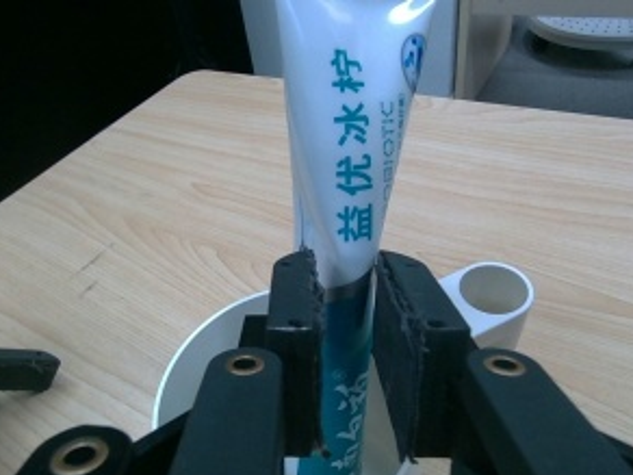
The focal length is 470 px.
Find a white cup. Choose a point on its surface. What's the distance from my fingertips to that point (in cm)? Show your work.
Where the fingertips would meet: pixel (342, 287), depth ≈ 11.2 cm
White cup: pixel (488, 289), depth ≈ 14.5 cm
Ahead = object depth - fingertip depth = 14.5 - 11.2 = 3.3 cm
Right of the fingertips ≈ 4.8 cm
Down from the fingertips ≈ 0.3 cm
Straight-line distance = sqrt(ahead^2 + right^2 + down^2) = sqrt(3.3^2 + 4.8^2 + 0.3^2) = 5.8 cm
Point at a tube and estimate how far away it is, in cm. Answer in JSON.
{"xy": [352, 40], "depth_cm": 7.3}
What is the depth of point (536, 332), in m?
0.238
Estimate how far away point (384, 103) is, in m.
0.077
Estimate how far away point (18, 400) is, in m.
0.264
